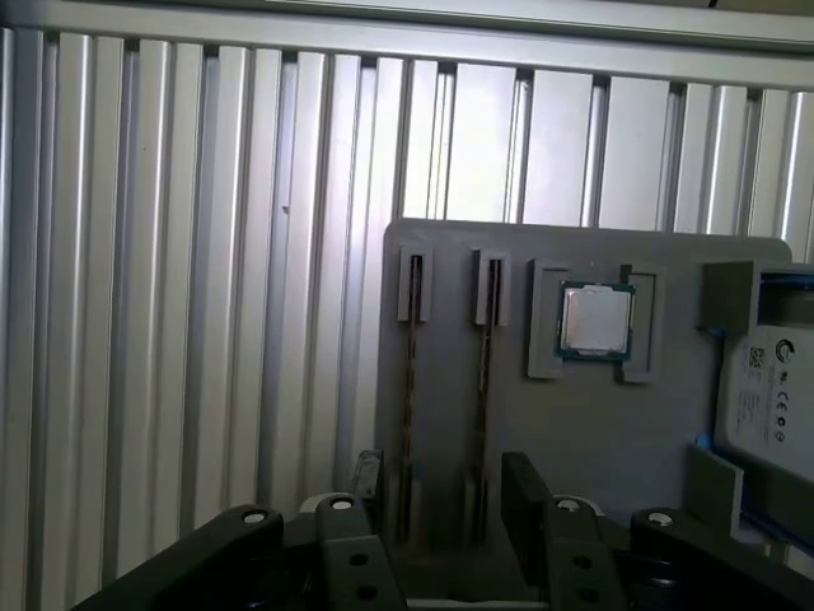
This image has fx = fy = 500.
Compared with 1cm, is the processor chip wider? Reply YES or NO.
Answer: YES
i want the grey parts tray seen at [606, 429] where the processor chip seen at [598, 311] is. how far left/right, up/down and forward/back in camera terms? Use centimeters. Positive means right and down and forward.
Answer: -1.0, -6.0, -1.5
